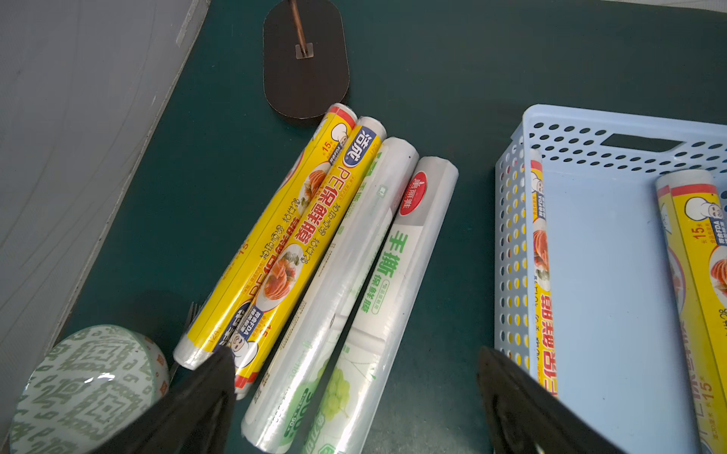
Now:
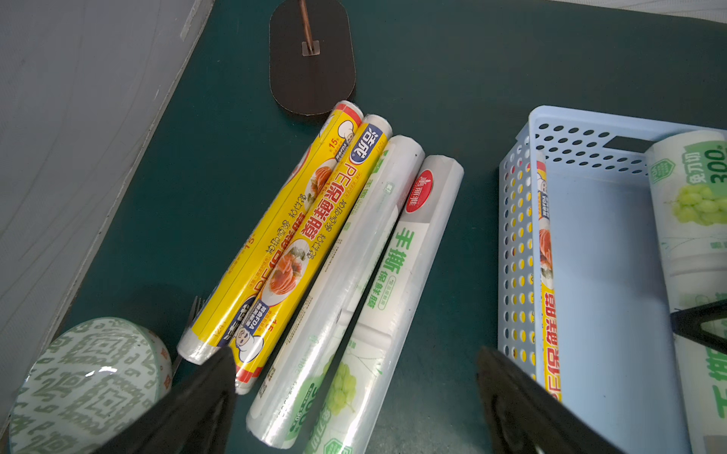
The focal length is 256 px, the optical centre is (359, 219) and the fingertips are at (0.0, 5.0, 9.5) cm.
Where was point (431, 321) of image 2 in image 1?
[426, 324]
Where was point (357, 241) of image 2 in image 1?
[350, 245]
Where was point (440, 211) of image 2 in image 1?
[434, 214]
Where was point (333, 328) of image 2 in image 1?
[326, 333]
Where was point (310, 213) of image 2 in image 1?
[304, 217]
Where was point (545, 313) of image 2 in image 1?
[541, 315]
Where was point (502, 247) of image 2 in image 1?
[498, 249]
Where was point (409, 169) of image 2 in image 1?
[403, 171]
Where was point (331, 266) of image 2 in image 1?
[324, 271]
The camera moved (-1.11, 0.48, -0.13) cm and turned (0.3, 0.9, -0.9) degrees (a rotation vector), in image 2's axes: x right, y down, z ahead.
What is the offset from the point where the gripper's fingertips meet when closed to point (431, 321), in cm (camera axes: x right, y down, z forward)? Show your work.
Match in image 1: (426, 324)
Lens distortion: small, but non-square pixels can throw off triangulation
Depth ≈ 27.5 cm
Right of the camera ≈ 7.7 cm
Down from the camera ≈ 10.3 cm
Offset = (right, down, depth) − fingertips = (7.7, 10.3, 27.5) − (0.0, 5.0, 9.5) = (7.7, 5.3, 18.0) cm
Between the fingers? no
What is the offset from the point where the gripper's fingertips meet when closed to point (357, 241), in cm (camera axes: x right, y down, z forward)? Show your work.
Match in image 1: (350, 245)
Lens distortion: small
With the camera's turn undone = (350, 245) rotated by (-0.3, -0.9, 0.9) degrees = (346, 246)
Shift in x = 346 − 357 = -11 px
Pixels from centre = 346 − 359 = -13 px
Depth = (focal length × move right − pixels from centre × move ahead) / shift = (256 × (-1.11) − (-13) × (-0.13)) / (-11) = (-284.16 − 1.69) / (-11) = -285.85 / (-11) = 26.0 cm
Right of the camera = (x − centre x) × depth / focal length = (357 − 359) × 26.0 / 256 = -0.2 cm
Down from the camera = (y − centre y) × depth / focal length = (241 − 219) × 26.0 / 256 = 2.2 cm
Offset = (right, down, depth) − fingertips = (-0.2, 2.2, 26.0) − (0.0, 5.0, 9.5) = (-0.2, -2.8, 16.5) cm
Between the fingers? no
